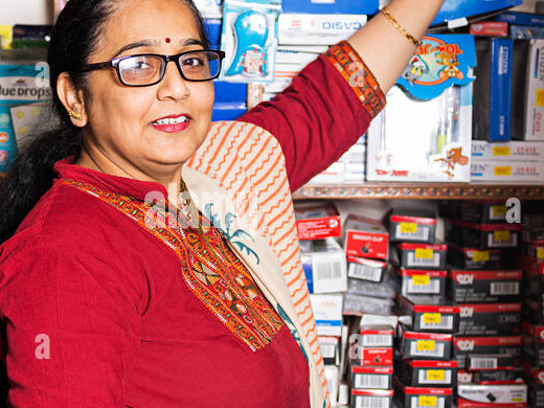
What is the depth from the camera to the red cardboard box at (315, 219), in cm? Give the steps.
Edge pixels: (295, 223), (341, 223)
Physical size across the view ≈ 12.0 cm
Size in the image = 341 - 295 = 46 px
Focal length ≈ 1190 px
Distance from the camera = focal length * physical size / size in the image = 1190 * 12.0 / 46 = 310.4 cm
